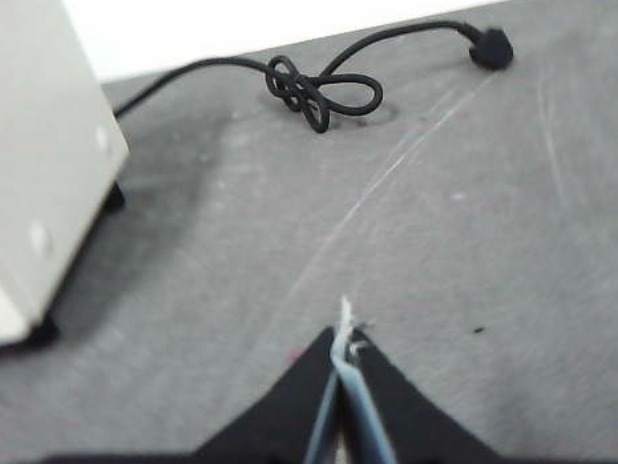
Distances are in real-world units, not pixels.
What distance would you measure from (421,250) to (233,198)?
0.164m

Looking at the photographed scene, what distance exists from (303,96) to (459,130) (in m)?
0.140

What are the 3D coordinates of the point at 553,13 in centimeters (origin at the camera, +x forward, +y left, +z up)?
(60.7, -25.3, 22.6)

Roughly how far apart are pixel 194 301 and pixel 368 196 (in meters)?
0.134

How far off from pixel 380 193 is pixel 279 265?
0.295 ft

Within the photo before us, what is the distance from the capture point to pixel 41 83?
1.224 ft

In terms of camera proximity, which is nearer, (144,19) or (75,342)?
(75,342)

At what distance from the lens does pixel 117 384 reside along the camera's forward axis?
1.025ft

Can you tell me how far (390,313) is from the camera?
0.306m

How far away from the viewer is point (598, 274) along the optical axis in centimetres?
29.1

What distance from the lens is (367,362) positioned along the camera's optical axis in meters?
0.108

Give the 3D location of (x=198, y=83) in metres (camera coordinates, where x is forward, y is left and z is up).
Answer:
(0.682, 0.124, 0.168)

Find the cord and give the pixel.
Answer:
(311, 83)

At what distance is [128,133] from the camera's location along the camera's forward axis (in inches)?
23.76

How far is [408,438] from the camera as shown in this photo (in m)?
0.083

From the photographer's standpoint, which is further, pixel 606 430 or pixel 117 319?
pixel 117 319

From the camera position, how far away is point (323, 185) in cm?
43.0

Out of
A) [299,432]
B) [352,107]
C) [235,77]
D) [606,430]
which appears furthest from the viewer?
[235,77]
